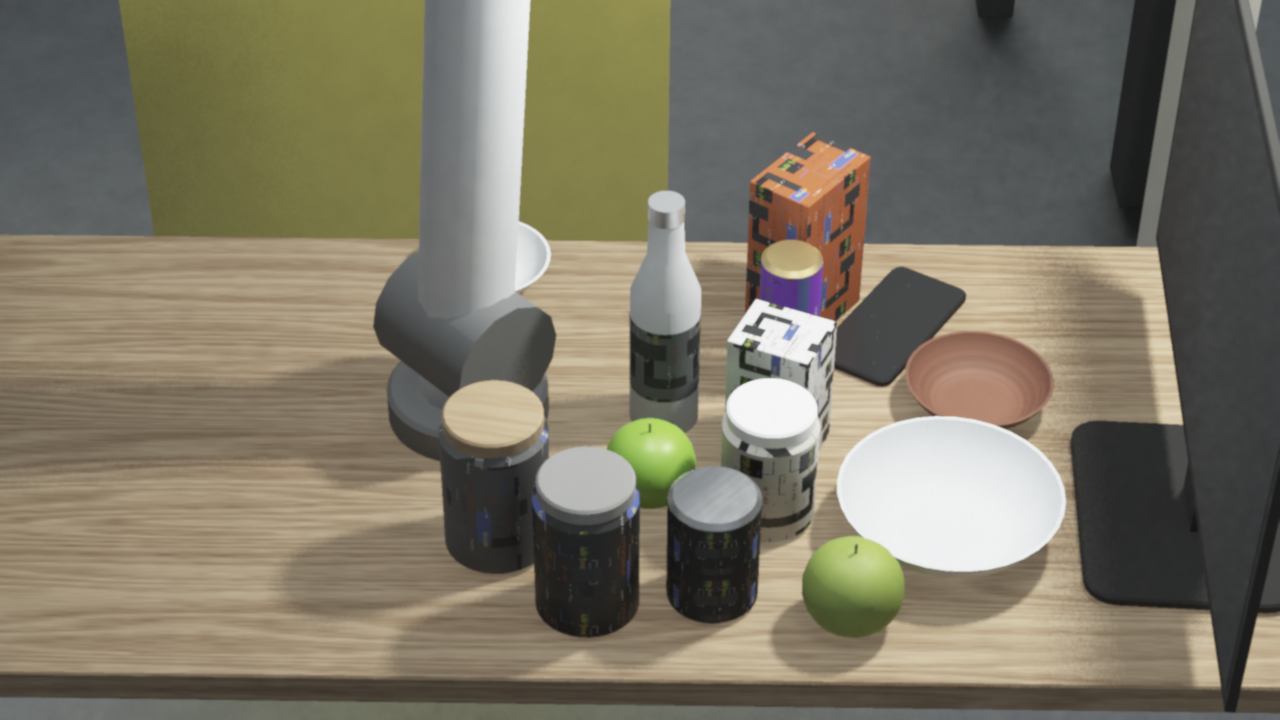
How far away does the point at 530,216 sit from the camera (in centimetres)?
342.0

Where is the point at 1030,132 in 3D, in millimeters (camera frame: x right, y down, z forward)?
(635, -370, 4091)

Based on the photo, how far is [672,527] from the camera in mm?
1964

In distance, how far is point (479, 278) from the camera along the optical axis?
6.781 ft

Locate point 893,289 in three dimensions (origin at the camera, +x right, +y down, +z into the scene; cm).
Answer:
(23.5, -6.5, 232.9)

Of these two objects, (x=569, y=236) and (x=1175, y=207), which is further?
(x=569, y=236)

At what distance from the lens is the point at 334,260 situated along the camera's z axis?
2.374 meters

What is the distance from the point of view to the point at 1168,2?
12.105ft

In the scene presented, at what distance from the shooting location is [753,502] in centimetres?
195.7

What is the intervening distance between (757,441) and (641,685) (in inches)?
8.48

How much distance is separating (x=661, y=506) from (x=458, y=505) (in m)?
0.182

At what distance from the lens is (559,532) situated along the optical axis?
1.922 meters

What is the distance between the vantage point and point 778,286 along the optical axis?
7.063ft

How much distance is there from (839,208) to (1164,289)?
0.295m

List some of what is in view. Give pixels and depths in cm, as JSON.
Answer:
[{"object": "box", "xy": [814, 215], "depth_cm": 218.2}]

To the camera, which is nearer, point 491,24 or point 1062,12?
point 491,24

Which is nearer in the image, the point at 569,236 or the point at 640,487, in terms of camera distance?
the point at 640,487

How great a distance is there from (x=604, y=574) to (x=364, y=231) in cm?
157.0
